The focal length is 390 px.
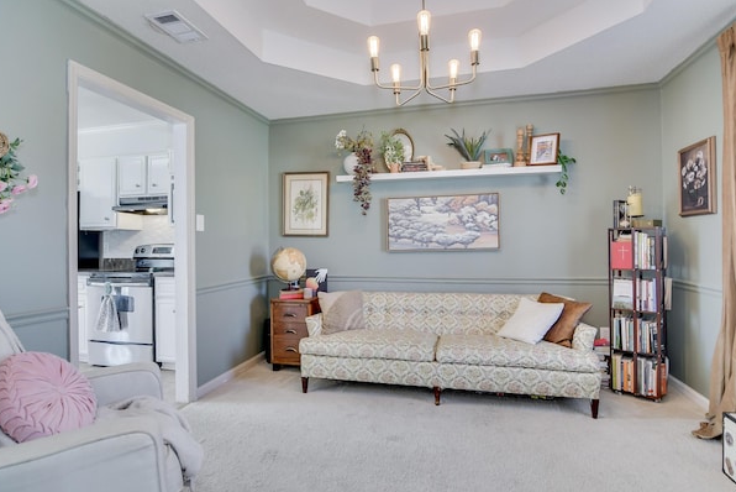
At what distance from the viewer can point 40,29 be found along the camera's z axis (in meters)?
2.04

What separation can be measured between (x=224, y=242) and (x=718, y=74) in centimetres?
398

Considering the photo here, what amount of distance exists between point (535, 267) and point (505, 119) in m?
1.46

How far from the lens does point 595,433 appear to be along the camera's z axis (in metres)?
2.46

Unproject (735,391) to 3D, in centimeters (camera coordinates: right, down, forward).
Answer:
(211, 83, 220)

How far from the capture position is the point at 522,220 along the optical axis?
12.1 feet

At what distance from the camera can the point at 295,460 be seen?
2.23 m

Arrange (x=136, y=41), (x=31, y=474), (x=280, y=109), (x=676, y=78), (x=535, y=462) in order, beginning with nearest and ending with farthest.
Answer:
(x=31, y=474), (x=535, y=462), (x=136, y=41), (x=676, y=78), (x=280, y=109)

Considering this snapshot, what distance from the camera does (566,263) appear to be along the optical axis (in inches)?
142

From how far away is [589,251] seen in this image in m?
3.56

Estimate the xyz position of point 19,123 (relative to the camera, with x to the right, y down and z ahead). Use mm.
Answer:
(-1716, -605, 1948)

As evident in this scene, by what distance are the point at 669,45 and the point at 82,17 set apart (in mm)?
3821

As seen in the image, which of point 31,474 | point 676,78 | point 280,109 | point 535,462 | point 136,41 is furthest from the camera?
point 280,109

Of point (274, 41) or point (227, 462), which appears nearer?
point (227, 462)

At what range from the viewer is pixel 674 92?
314cm

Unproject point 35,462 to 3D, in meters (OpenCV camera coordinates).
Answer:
(-0.96, 0.63, 1.16)

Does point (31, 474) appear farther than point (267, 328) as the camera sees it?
No

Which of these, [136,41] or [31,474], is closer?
[31,474]

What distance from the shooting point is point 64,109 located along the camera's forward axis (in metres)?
2.16

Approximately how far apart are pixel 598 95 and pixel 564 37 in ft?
3.43

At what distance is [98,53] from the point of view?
2.37 meters

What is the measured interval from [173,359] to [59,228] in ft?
7.02

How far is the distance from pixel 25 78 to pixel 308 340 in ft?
7.90
